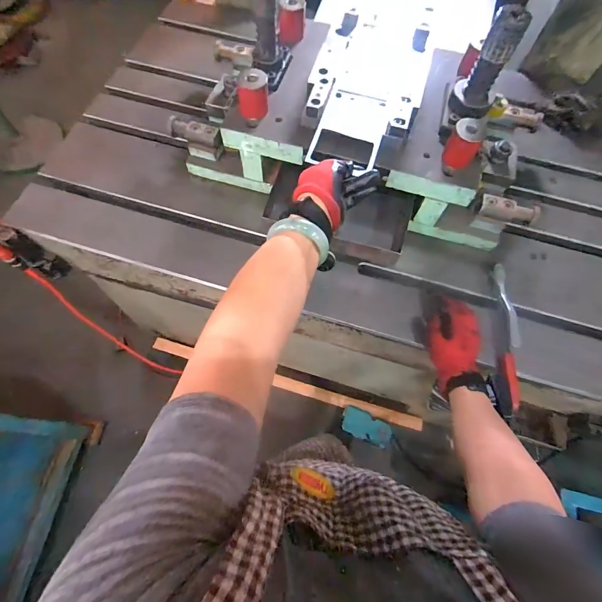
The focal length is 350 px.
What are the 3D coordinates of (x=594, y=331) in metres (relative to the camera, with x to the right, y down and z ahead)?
(0.530, 0.056, 0.626)

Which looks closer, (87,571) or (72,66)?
(87,571)

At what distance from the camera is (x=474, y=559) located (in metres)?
0.25

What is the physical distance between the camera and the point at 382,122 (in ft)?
1.75

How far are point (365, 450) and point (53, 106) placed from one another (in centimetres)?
202.5

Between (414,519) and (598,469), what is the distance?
65.7 centimetres

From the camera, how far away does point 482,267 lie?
0.68 metres

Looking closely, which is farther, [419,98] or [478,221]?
[478,221]

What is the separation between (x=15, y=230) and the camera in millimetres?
647

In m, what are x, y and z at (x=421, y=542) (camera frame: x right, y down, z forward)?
(0.089, 0.179, 0.257)

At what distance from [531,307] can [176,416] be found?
26.60 inches

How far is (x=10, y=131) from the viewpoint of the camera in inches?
57.71

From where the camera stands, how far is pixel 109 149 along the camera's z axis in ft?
2.32

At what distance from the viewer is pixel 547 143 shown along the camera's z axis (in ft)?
2.83

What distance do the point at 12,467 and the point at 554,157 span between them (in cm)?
158.8

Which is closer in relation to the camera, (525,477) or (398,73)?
(525,477)

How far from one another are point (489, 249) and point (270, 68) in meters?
0.52

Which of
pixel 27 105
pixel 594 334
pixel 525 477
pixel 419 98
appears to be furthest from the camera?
pixel 27 105

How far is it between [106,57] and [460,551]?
2.43 metres

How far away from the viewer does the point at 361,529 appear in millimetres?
288

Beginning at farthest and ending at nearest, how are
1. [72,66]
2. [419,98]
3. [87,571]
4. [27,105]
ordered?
[72,66] > [27,105] > [419,98] > [87,571]

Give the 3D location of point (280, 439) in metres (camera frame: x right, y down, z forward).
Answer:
(-0.071, 0.492, 1.231)

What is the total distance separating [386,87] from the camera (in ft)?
1.88
